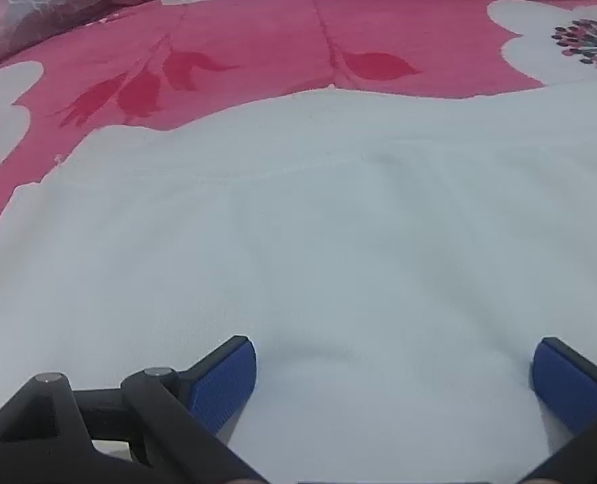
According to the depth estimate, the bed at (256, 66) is 0.36 m from the camera.
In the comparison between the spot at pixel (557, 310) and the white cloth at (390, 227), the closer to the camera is the spot at pixel (557, 310).
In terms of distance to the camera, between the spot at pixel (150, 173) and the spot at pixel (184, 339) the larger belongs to the spot at pixel (150, 173).
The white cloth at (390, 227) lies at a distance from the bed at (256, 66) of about 0.22 m.
